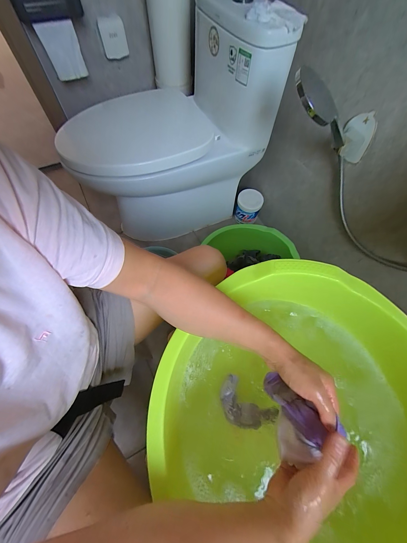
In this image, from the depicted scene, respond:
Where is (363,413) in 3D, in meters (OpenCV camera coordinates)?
(0.269, 0.240, 0.370)

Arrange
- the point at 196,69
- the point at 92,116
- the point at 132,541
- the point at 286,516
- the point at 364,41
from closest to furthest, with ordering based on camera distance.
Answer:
the point at 132,541 → the point at 286,516 → the point at 364,41 → the point at 196,69 → the point at 92,116

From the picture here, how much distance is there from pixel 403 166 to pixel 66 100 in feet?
4.108

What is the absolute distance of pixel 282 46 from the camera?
1.704ft

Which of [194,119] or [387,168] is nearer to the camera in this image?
[387,168]

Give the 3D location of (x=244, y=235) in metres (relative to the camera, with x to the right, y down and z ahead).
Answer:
(0.157, -0.139, 0.846)

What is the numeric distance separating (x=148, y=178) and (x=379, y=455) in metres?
0.771

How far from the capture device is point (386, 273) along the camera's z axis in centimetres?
63.5

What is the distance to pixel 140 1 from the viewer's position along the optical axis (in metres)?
0.783

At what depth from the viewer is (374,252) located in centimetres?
64.2

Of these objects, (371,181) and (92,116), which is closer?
(371,181)

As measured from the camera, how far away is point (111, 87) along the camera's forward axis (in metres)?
0.964

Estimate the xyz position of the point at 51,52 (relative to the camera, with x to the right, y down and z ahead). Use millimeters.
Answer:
(-522, -754, 755)

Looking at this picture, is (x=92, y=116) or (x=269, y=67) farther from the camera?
(x=92, y=116)

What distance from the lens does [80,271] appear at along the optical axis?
23.2 cm

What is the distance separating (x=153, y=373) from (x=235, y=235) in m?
0.578

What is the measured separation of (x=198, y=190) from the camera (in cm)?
81.7

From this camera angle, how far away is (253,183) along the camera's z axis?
0.981m

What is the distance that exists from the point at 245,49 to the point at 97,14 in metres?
0.682

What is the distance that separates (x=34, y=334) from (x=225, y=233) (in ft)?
2.325

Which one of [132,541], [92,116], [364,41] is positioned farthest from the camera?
[92,116]

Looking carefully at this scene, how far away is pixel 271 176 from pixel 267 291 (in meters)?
0.660

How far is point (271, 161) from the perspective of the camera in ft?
2.856
